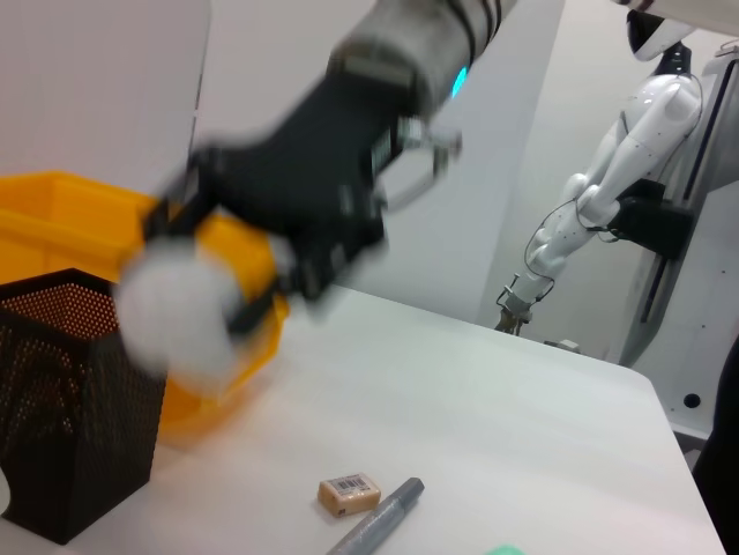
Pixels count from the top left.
- Give an estimate of the distance between pixel column 579, row 243 and pixel column 711, row 134. Answer in inches. Answer in JSON.
- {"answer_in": 17.0}
- Estimate the true distance between pixel column 359, row 273 and pixel column 658, row 456. Answer in inches. Answer in JSON.
- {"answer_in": 16.5}
- Which of these two is further from the camera: pixel column 218, row 227, pixel column 554, row 63? Answer in JSON.
- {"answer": "pixel column 554, row 63"}
- What's the camera's distance to pixel column 658, row 456? Answer in inches. Answer in JSON.
- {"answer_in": 23.4}
- Determine the distance from pixel column 554, row 63 to pixel column 258, row 86. Answer in inches. Answer in JSON.
- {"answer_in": 67.7}
